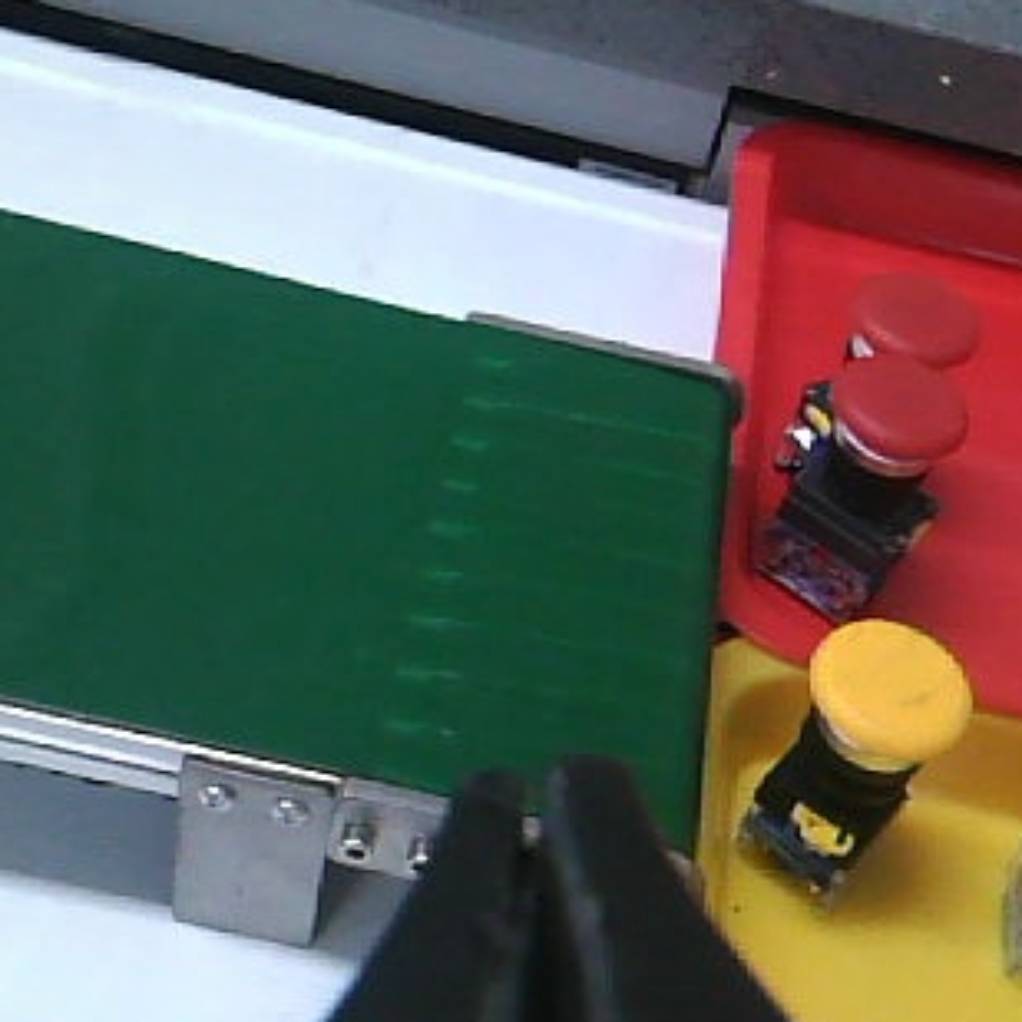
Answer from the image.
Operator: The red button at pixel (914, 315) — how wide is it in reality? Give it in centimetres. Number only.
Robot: 3.6
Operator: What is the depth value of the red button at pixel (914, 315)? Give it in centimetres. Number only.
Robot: 46.6
